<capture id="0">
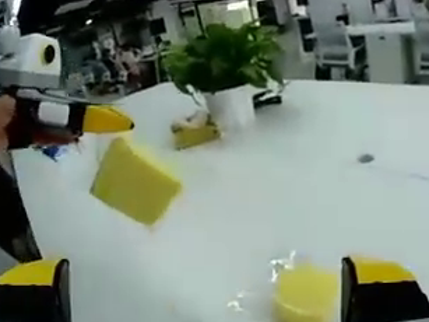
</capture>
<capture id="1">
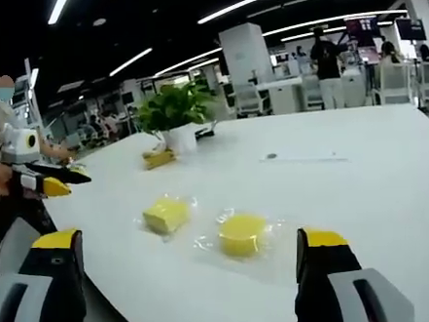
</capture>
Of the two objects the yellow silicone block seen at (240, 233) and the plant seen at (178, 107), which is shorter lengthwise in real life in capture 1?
yellow silicone block
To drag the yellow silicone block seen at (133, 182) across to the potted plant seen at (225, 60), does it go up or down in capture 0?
up
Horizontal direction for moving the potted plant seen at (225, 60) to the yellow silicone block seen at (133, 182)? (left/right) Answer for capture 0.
left
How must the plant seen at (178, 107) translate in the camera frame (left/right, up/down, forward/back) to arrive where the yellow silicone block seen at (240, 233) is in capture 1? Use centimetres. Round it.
right: 13, down: 30 and back: 58
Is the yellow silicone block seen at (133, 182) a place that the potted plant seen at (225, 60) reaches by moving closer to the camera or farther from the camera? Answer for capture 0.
closer
